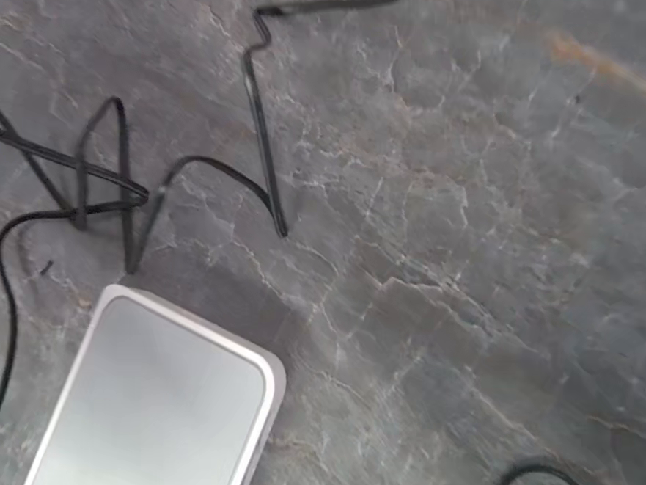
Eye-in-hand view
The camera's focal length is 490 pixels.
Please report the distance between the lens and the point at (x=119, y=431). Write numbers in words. One hundred fifty-five millimetres.
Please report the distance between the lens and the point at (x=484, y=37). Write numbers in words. One hundred eighty-nine millimetres.
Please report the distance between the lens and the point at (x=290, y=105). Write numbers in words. One hundred ninety-two millimetres.
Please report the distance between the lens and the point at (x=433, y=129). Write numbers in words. One hundred eighty-five millimetres.
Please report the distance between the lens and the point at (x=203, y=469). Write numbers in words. One hundred fifty-one millimetres.
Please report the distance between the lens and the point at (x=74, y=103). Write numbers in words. Two hundred three millimetres.
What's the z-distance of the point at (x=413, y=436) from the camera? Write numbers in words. One hundred sixty-nine millimetres.
